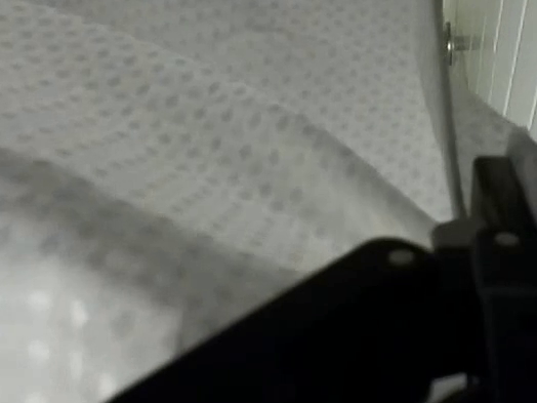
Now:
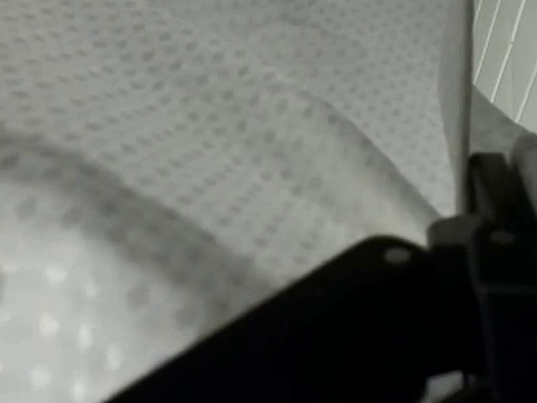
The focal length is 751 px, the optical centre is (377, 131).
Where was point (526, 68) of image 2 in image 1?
out of view
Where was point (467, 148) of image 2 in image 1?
moved
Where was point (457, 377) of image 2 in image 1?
on the gripper
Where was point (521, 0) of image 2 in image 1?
out of view
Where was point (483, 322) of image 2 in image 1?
on the gripper
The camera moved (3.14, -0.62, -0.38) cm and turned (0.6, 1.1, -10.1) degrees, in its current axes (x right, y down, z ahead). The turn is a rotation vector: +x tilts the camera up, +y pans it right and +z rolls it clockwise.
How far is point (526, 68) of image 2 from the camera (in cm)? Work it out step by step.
In image 1: out of view, so can't triangulate
Depth by eye ≈ 40.4 cm
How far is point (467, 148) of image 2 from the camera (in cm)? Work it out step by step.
In image 1: it moved, so can't triangulate
Depth by eye ≈ 17.3 cm
